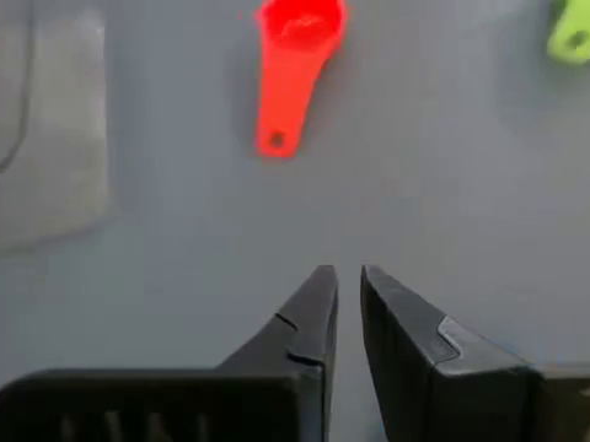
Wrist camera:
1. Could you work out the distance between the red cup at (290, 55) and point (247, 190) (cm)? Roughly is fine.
That's roughly 10 cm.
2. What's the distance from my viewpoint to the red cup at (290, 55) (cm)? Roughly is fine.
I'd say 28 cm.
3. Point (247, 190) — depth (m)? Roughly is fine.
Its depth is about 0.28 m.
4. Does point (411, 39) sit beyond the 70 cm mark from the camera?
no
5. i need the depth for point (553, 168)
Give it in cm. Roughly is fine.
Roughly 25 cm from the viewpoint.
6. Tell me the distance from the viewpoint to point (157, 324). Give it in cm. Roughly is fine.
Its depth is about 27 cm.
